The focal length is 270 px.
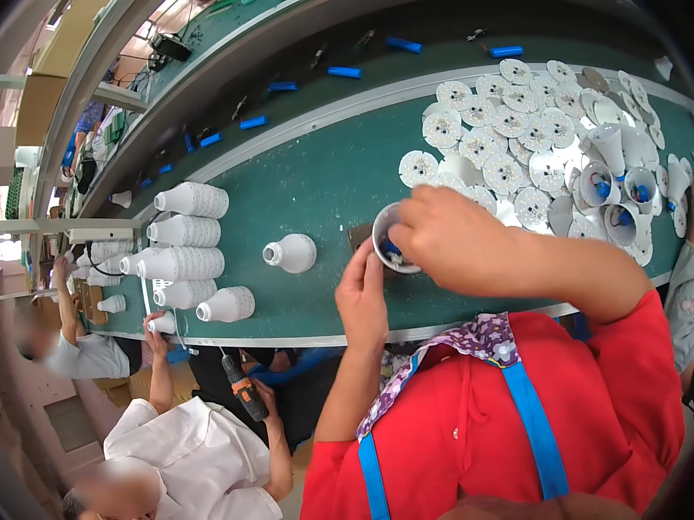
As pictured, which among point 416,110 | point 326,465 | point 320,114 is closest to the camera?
point 326,465

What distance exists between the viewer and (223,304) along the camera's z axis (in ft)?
1.44

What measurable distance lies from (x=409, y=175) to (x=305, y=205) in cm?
18.0

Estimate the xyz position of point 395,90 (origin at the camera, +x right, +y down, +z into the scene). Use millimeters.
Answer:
(87, -287, 381)

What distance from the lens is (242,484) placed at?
0.53 meters

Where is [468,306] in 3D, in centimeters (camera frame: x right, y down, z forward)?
(18.0, 6.7, 36.2)

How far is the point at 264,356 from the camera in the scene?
0.98m

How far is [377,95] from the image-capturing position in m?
0.39

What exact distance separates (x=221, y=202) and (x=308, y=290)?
25.9cm

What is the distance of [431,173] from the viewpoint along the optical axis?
37.0 cm

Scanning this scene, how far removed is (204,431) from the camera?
553 mm

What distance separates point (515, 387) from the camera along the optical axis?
168 mm

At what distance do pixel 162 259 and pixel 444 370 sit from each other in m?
0.47

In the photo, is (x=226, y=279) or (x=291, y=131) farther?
(x=226, y=279)

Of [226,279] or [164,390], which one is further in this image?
[164,390]

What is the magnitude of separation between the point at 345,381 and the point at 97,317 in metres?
1.28

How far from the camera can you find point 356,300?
11.30 inches

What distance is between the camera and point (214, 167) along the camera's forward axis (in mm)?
523

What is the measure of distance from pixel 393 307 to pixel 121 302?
948mm

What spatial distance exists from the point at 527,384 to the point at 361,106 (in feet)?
1.49

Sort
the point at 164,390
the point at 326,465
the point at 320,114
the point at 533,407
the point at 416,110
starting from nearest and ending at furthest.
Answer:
1. the point at 533,407
2. the point at 326,465
3. the point at 416,110
4. the point at 320,114
5. the point at 164,390

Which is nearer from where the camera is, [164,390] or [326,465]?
[326,465]

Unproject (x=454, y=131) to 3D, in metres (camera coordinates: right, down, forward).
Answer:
(0.166, -0.195, 0.348)
